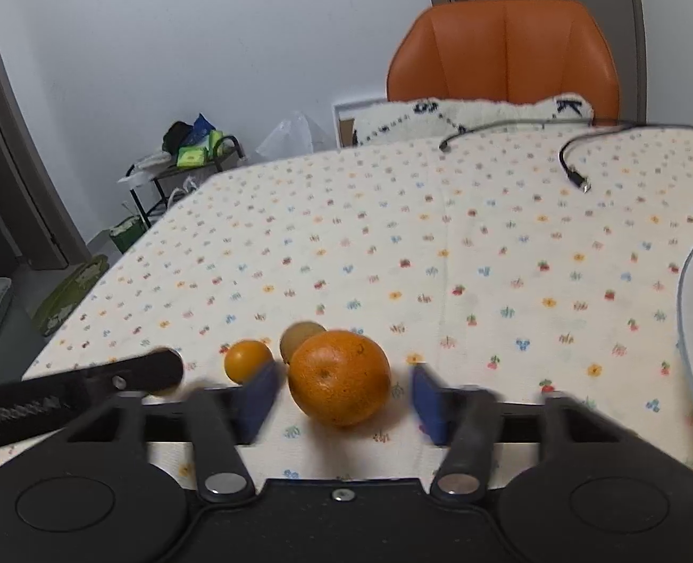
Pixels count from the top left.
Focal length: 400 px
Query: Find the distance between the point at (487,344) and the point at (327,339). Use inches. Just the number.
Result: 3
Query: Guess how far the point at (411,143) is from the lens. Use inches. Just the number.
Result: 17
Query: Give me the range from the camera to the point at (21,146). Use inches. Just the number.
Result: 69
Query: distance from camera to the point at (327,339), in inches? Just the number.
Result: 6
Query: Find the depth of the point at (134,65). Use inches. Just the number.
Result: 63
